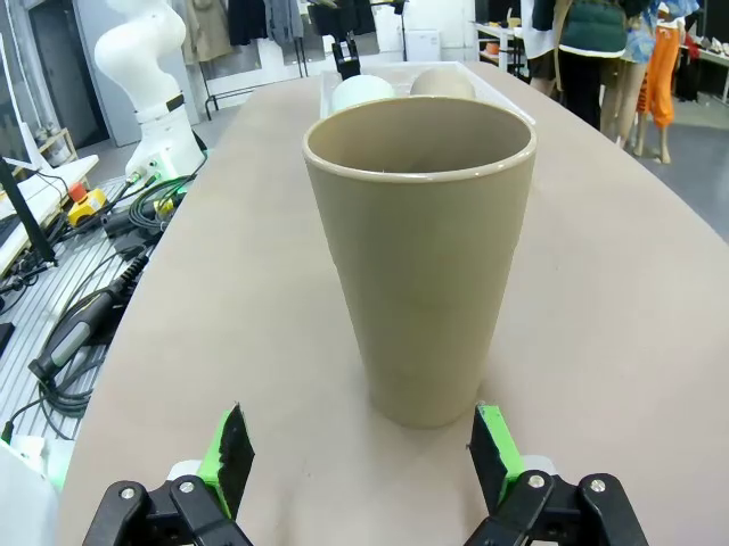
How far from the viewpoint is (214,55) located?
3223 millimetres

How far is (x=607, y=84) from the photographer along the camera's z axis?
1.697 m

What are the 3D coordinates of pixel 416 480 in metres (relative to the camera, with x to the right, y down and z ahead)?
(0.026, 0.102, 0.202)

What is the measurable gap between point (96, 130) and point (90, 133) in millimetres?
96

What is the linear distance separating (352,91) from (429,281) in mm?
368

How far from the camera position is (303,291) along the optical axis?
32.3 centimetres

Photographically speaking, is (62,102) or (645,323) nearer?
(645,323)

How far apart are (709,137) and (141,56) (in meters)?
4.240

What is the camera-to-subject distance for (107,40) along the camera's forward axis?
0.563 metres

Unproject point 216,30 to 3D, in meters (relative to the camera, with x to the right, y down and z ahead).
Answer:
(-1.389, -2.393, 3.096)

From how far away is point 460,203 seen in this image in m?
0.119

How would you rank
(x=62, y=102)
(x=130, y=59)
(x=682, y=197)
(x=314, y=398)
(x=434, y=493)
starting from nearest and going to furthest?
(x=434, y=493) < (x=314, y=398) < (x=130, y=59) < (x=682, y=197) < (x=62, y=102)

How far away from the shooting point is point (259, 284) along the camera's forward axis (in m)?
0.335

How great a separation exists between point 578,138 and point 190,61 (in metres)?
3.755

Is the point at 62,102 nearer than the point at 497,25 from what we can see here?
No

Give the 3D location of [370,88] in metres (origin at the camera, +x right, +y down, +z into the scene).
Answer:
(0.004, -0.229, 0.431)

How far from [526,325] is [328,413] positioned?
147 mm

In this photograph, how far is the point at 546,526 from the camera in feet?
0.273

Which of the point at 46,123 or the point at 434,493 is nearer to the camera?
the point at 434,493

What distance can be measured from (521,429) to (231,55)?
424.1 centimetres

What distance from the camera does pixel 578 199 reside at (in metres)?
0.389

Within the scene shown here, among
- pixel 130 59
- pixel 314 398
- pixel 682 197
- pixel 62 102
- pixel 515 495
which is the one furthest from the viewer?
pixel 62 102

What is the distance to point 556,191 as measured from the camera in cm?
40.3
